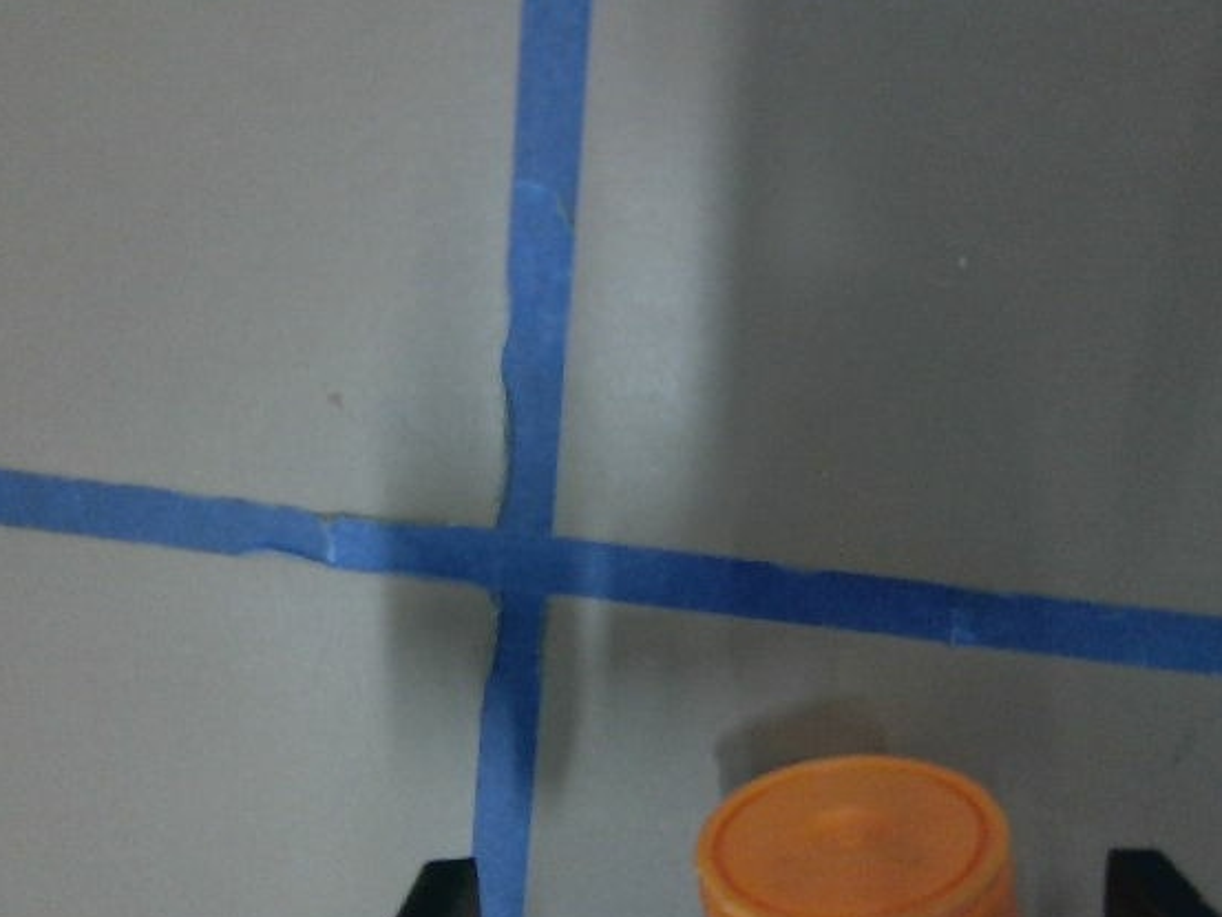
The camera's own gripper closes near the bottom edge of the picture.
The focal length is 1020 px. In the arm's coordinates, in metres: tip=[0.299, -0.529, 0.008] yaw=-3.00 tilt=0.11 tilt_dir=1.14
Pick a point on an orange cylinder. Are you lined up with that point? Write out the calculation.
Orange cylinder: pixel (854, 871)
Going straight down, the gripper lands at: (783, 877)
Gap right in the picture ≈ 0.009 m
Gap up in the picture ≈ 0.010 m
Picture right, in the arm's axes = (cos(yaw), sin(yaw)) = (cos(-3.00), sin(-3.00)) = (-0.990, -0.141)
Picture up, in the arm's axes = (-sin(yaw), cos(yaw)) = (0.141, -0.990)
Move = gap right · picture right + gap up · picture up = 0.009 · (-0.990, -0.141) + 0.010 · (0.141, -0.990) = (-0.007, -0.011) m
New position = tip + move = (0.299, -0.529) + (-0.007, -0.011) = (0.292, -0.540) m
Length of the move = √((-0.007)² + (-0.011)²) = 0.013 m
Lined up (within 0.02 m)? 0.013 < 0.02, so yes
